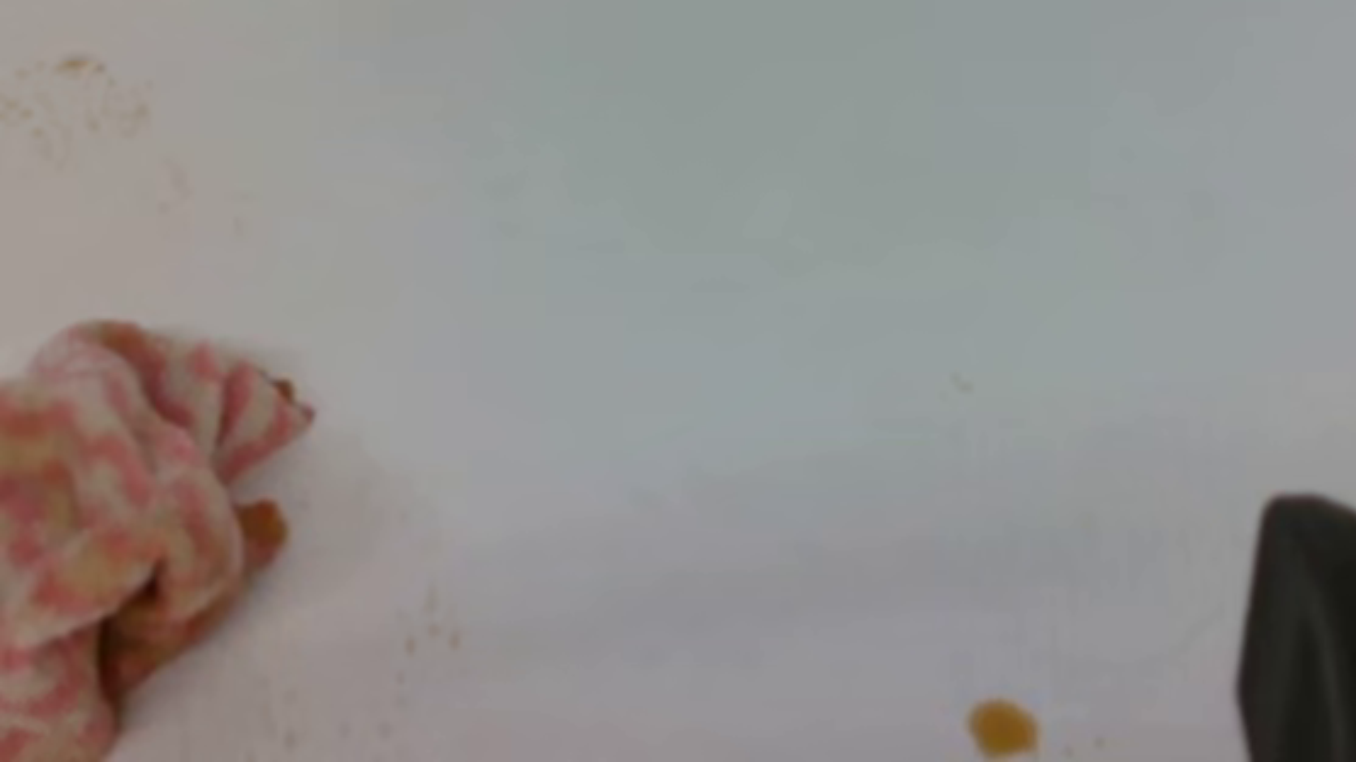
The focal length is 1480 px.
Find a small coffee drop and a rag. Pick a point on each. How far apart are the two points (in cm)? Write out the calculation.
Small coffee drop: at (999, 726), depth ≈ 29.7 cm
Rag: at (122, 546), depth ≈ 28.4 cm
Difference in the image plane ≈ 17.3 cm
Depth difference = 29.7 - 28.4 = 1.3 cm
Distance = √(difference in the image plane² + depth difference²) = √(17.3² + 1.3²) = 17.3 cm
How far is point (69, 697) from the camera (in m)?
0.286
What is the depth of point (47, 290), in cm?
39.9
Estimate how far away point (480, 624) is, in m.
0.314
